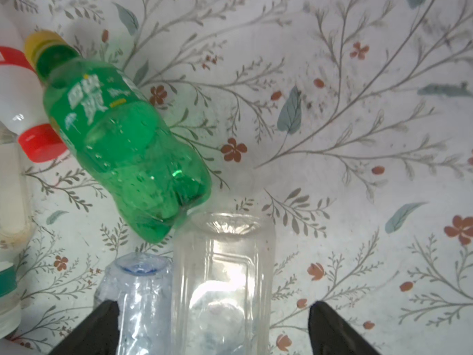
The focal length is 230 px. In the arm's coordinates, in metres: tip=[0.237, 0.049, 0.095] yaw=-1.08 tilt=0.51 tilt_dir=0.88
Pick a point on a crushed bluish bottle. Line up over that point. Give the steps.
Crushed bluish bottle: at (138, 296)
Where the gripper would land: (235, 253)
Error right in the image ≈ -0.058 m
Error up in the image ≈ -0.017 m
Image right, in the arm's axes = (cos(yaw), sin(yaw)) = (cos(-1.08), sin(-1.08)) = (0.471, -0.882)
Image up, in the arm's axes = (-sin(yaw), cos(yaw)) = (0.882, 0.471)
Move = error right · image right + error up · image up = -0.058 · (0.471, -0.882) + (-0.017) · (0.882, 0.471) = (-0.042, 0.043) m
Goal = tip + move = (0.237, 0.049) + (-0.042, 0.043) = (0.195, 0.092) m
Distance to move = √((-0.042)² + 0.043²) = 0.060 m
Lined up already (within 0.02 m)? 0.060 ≥ 0.02, so no
